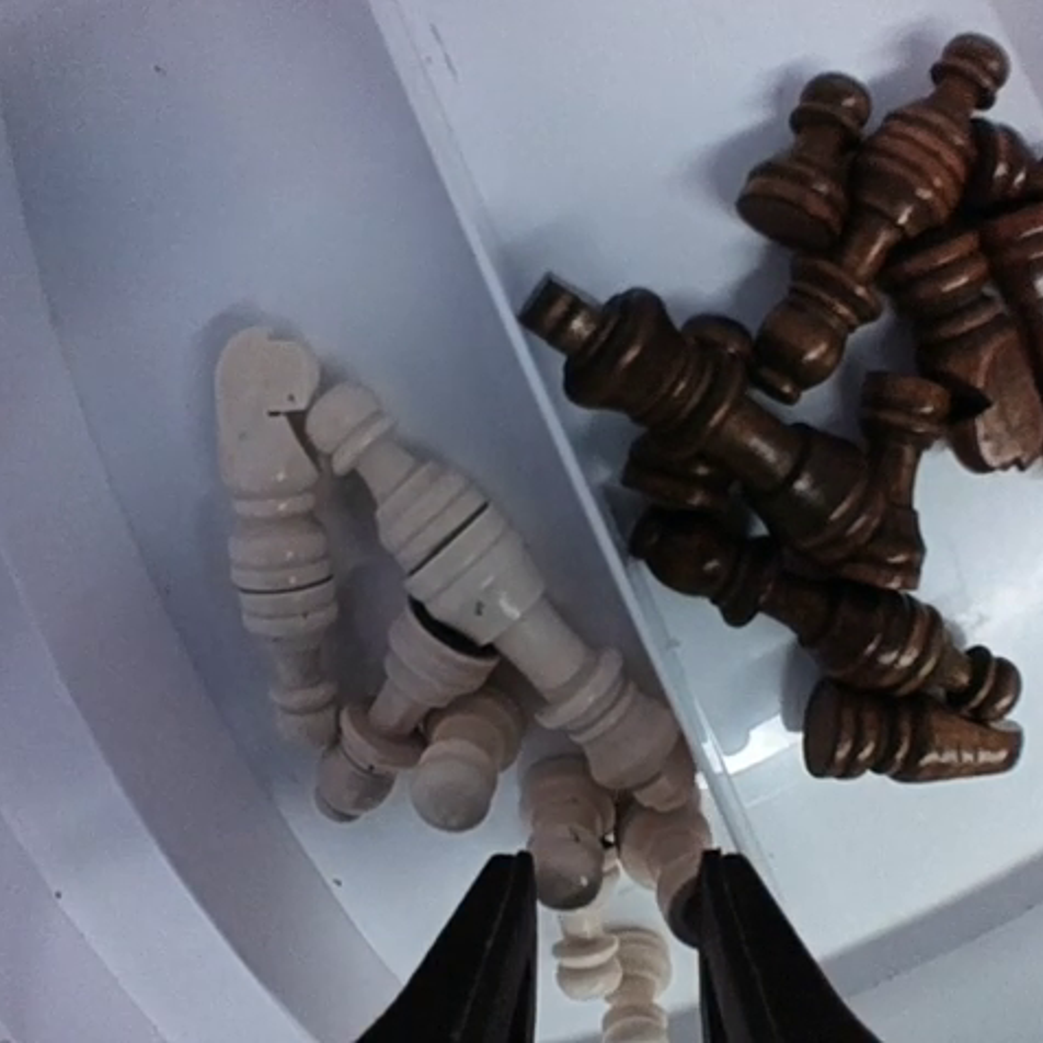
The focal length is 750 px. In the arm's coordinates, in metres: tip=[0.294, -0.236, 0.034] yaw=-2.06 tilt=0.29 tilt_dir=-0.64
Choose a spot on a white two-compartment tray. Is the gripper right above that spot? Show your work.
White two-compartment tray: pixel (156, 176)
Spot straight below the gripper: (616, 845)
Gap right in the image ≈ -0.077 m
Gap up in the image ≈ 0.106 m
Image right, in the arm's axes = (cos(yaw), sin(yaw)) = (cos(-2.06), sin(-2.06)) = (-0.470, -0.883)
Image up, in the arm's axes = (-sin(yaw), cos(yaw)) = (0.883, -0.470)
Move = gap right × image right + gap up × image up = -0.077 × (-0.470, -0.883) + 0.106 × (0.883, -0.470) = (0.130, 0.018) m
Goal = tip + move = (0.294, -0.236) + (0.130, 0.018) = (0.424, -0.218) m
Length of the move = √(0.130² + 0.018²) = 0.131 m
Lined up (within 0.02 m)? 0.131 ≥ 0.02, so no
